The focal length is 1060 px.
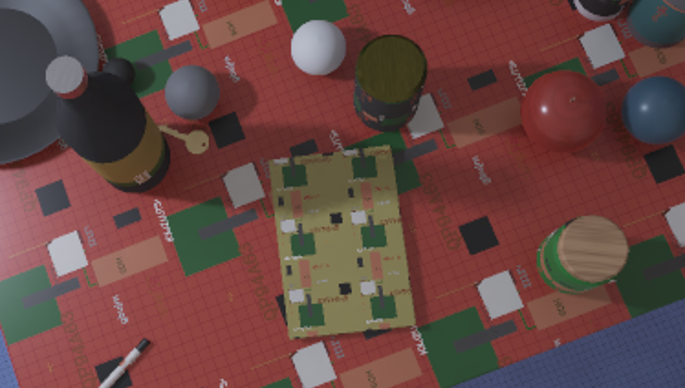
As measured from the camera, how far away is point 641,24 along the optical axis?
3.576 feet

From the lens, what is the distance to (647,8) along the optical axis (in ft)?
3.480

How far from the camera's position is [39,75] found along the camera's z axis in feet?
3.628

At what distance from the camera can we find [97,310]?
1065mm

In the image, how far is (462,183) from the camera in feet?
3.585
